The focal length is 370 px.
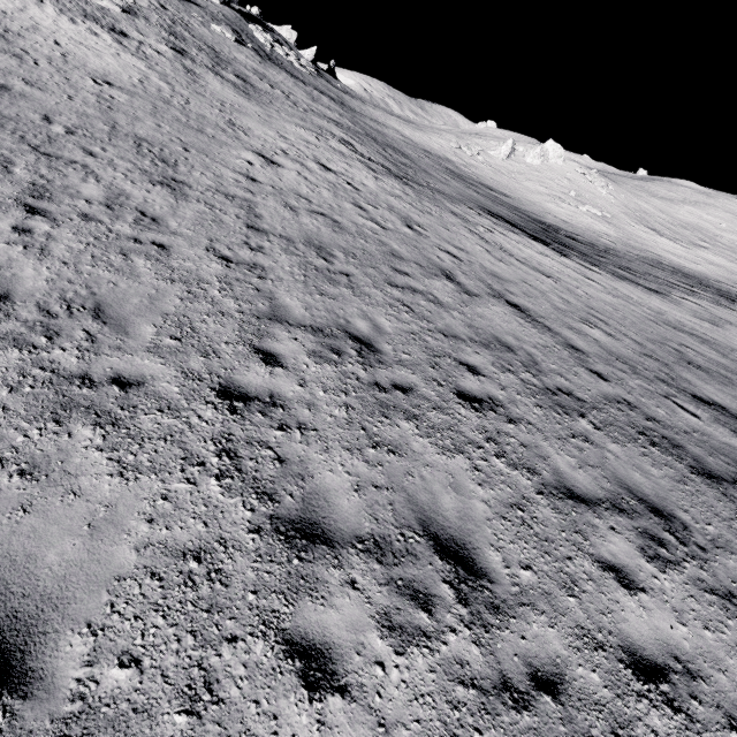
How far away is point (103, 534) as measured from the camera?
345 cm

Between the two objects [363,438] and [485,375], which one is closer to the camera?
[363,438]

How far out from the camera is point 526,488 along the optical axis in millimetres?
5531

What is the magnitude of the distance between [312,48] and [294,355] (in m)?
65.9

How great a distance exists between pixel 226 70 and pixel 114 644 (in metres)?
32.3

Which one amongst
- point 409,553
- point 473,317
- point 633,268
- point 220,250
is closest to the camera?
point 409,553

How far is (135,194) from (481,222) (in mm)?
16145

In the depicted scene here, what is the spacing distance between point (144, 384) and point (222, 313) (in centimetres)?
207

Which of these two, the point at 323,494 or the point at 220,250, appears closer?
the point at 323,494

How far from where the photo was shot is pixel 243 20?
142 feet

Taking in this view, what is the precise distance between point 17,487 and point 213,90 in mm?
24154

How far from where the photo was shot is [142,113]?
1392 centimetres

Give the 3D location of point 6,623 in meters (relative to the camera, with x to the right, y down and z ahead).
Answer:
(-2.76, 1.94, 2.81)

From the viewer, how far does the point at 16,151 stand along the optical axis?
881 cm

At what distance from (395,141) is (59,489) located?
39.9m

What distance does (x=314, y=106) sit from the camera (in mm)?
28922

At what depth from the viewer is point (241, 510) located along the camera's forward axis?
400 cm

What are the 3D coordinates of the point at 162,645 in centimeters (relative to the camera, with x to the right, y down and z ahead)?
(-166, 223, 297)

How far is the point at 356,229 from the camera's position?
1212 cm

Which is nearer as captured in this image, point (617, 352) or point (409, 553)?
point (409, 553)

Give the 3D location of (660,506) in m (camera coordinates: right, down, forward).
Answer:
(4.87, 2.30, 6.15)

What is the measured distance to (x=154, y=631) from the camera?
3.02 metres

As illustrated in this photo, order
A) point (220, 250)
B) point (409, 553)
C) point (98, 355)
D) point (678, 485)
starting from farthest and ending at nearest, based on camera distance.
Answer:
point (220, 250), point (678, 485), point (98, 355), point (409, 553)
